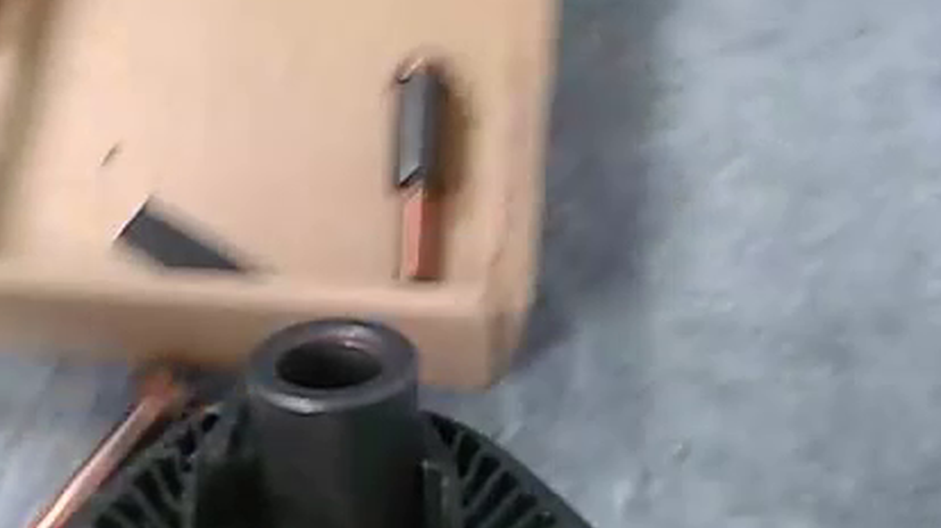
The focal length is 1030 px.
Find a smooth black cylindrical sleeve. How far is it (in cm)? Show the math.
Position in the image: (332, 517)
Edges: (265, 496), (421, 477)
Span in pixels = √((421 - 265)² + (496 - 477)²) = 157 px
Real span ≈ 1.9 cm
Depth = focal length · real span / span in pixels = 1030 · 1.9 / 157 = 12.5 cm
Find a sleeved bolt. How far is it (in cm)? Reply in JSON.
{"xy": [419, 167], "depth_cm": 29.0}
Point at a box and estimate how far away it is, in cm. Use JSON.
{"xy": [101, 299], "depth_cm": 24.1}
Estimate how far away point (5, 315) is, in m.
0.264
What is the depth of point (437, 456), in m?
0.128
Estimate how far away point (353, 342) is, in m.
0.130
